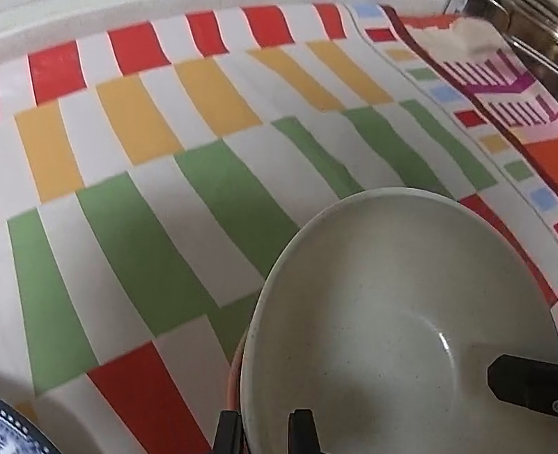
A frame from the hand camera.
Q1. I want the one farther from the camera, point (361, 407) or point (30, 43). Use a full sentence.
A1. As for point (361, 407) and point (30, 43), the farther away is point (30, 43).

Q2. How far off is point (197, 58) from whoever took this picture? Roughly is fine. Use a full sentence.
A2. Along the camera's viewing axis, point (197, 58) is 36 centimetres out.

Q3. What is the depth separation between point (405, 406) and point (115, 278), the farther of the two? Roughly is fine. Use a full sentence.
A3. The additional distance from the camera to point (115, 278), beyond point (405, 406), is 7 centimetres.

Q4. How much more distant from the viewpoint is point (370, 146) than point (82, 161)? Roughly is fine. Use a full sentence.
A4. The range offset of point (370, 146) beyond point (82, 161) is 6 centimetres.

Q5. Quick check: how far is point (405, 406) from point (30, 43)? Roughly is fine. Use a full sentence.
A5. Measured in 3D, the distance from point (405, 406) to point (30, 43) is 39 centimetres.

